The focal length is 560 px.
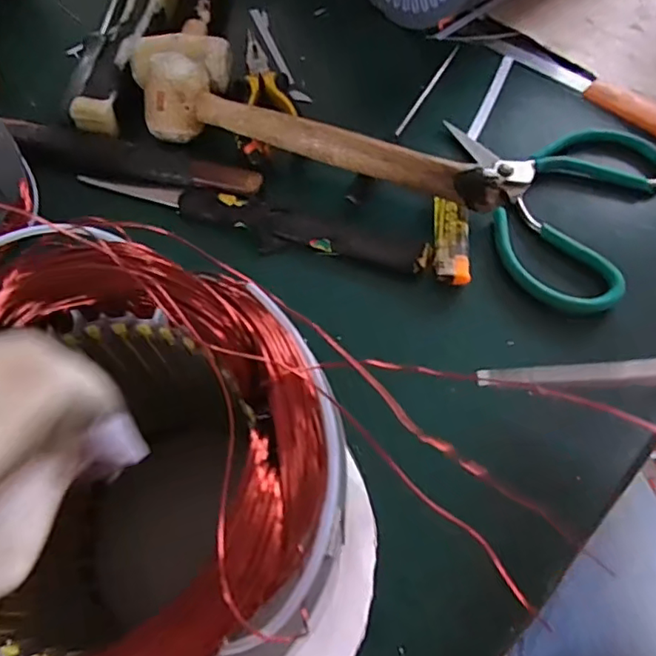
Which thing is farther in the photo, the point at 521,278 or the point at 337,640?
the point at 521,278

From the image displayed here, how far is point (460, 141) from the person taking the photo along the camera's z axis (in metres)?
0.428

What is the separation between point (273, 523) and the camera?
0.471ft

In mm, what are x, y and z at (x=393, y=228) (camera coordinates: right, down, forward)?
(46, -70, 391)

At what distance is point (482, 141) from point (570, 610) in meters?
0.380

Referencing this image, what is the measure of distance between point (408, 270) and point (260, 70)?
224mm

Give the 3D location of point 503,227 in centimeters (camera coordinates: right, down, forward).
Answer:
(12.1, -6.9, 38.6)

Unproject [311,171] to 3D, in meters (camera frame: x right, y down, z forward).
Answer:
(-0.013, -0.120, 0.430)

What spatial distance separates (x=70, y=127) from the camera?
0.433 m

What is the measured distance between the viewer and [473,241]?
0.382 metres

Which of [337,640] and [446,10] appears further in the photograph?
[446,10]

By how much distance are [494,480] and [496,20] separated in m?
0.429

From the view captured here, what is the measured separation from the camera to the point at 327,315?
0.374 meters

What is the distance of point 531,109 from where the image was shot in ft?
1.472

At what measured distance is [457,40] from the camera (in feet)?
1.645

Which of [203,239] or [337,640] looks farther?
[203,239]

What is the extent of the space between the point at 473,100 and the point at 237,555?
423 mm

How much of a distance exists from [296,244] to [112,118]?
0.184m

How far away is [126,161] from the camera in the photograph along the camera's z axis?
42.2cm

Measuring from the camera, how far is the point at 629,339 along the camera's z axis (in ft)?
1.190

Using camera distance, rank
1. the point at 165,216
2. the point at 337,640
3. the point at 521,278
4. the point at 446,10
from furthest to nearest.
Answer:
the point at 446,10 → the point at 165,216 → the point at 521,278 → the point at 337,640

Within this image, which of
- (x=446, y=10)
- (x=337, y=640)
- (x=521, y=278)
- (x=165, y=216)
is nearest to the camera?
(x=337, y=640)

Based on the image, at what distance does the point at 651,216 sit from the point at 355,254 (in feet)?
0.695
